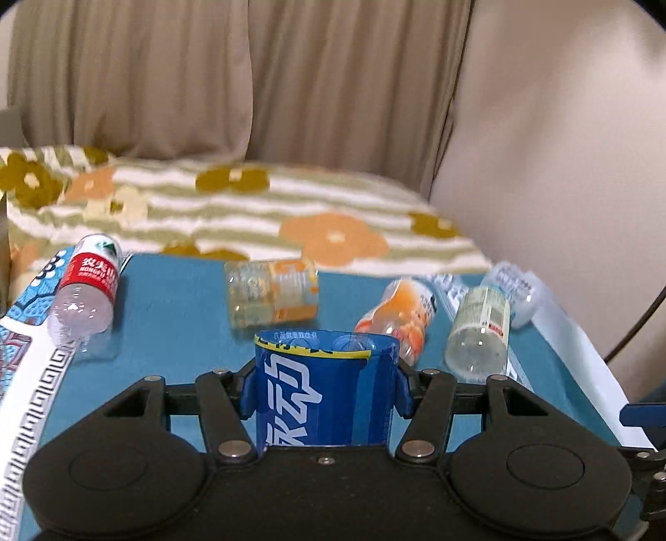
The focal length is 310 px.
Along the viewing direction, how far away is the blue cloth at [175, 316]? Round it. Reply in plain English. The blue cloth at [175, 316] appears at a camera distance of 28 centimetres.
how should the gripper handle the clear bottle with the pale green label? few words gently, around the middle, don't crush it
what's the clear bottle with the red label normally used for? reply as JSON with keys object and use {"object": "clear bottle with red label", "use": "holding a drink"}
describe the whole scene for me A black gripper is in the foreground with a blue container with white lettering between its jaws. Behind it, several clear bottles with different labels lie on a blue surface with patterned edging. Further back there's a striped floral fabric, beige curtains and a plain pale wall.
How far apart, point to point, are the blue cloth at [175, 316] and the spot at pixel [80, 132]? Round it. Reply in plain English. Between the blue cloth at [175, 316] and the spot at pixel [80, 132], the distance is 158 centimetres.
